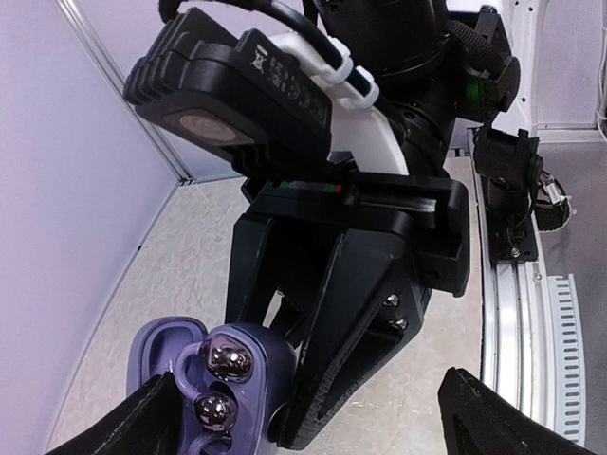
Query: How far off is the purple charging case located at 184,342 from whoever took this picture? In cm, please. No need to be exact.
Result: 10 cm
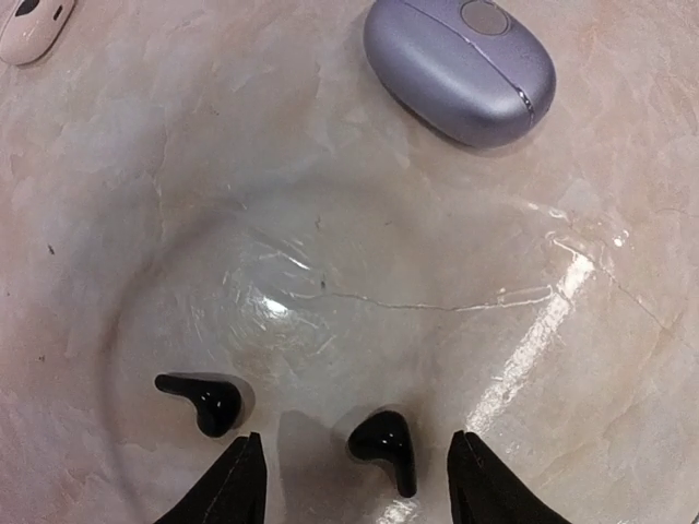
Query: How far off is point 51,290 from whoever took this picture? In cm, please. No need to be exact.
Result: 12 cm
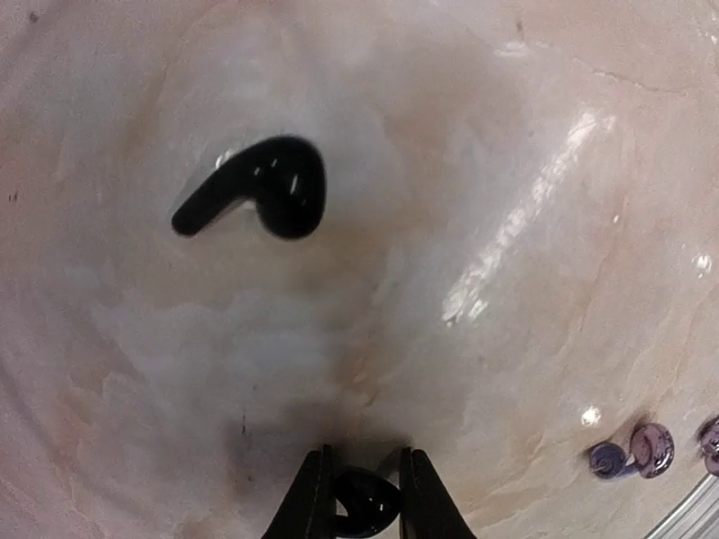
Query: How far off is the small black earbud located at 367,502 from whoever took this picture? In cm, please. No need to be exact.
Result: 9 cm
